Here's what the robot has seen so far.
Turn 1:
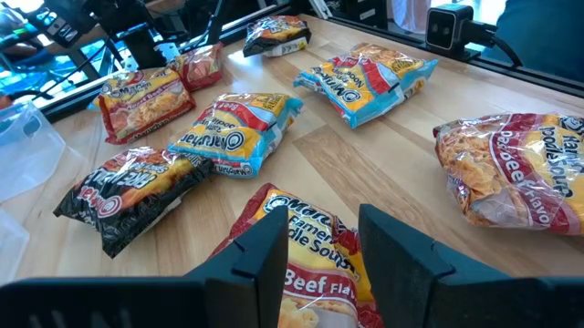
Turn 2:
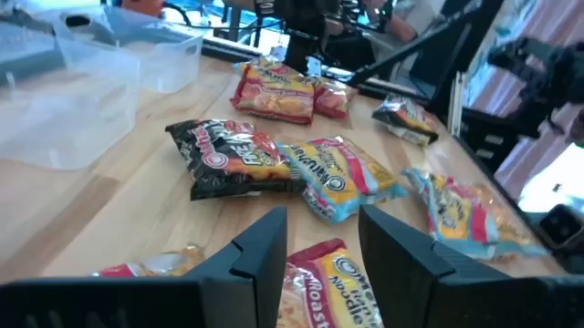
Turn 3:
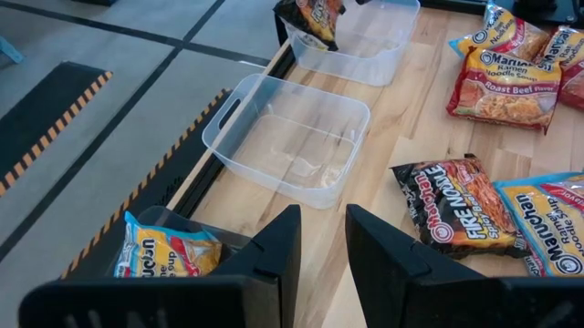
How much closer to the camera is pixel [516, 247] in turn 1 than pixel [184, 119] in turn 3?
58.3 inches.

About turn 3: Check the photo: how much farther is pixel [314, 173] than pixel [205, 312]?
15.9 inches.

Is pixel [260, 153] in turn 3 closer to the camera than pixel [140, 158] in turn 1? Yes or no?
No.

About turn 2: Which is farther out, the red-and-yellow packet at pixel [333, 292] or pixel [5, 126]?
Pixel [5, 126].

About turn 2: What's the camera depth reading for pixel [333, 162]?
13.4 inches.

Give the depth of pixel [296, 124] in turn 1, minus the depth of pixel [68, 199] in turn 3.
-44.8 inches.

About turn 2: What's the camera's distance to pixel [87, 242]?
9.0 inches.

